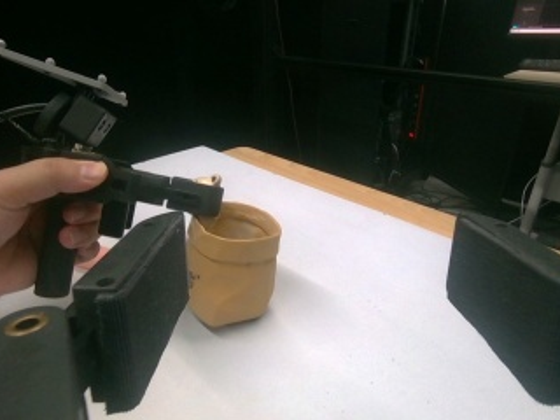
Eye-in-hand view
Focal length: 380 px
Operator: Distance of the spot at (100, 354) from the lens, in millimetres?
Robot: roughly 64mm
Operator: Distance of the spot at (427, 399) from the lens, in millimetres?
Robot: roughly 250mm
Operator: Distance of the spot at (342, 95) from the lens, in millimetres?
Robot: roughly 1562mm
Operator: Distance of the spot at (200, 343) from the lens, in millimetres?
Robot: roughly 292mm
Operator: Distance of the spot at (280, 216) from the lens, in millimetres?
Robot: roughly 484mm
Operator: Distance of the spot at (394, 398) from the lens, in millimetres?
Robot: roughly 251mm
